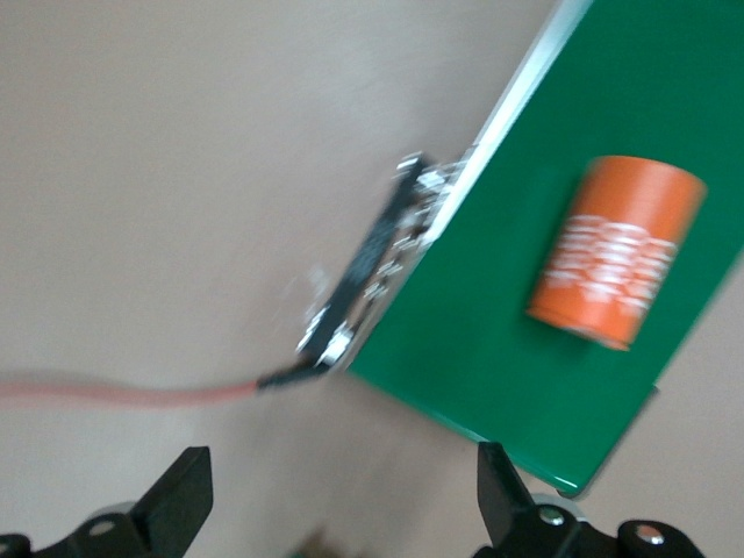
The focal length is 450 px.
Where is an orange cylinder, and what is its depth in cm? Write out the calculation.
Pixel: (636, 204)
Opposite edges: (574, 332), (657, 162)
Apparent span = √((657 - 574)² + (332 - 162)²) = 189 px
Real span ≈ 8.6 cm
Depth = focal length · real span / apparent span = 450 · 8.6 / 189 = 20.5 cm
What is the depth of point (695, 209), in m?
0.229
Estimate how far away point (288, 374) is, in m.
0.294
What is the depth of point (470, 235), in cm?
22.5
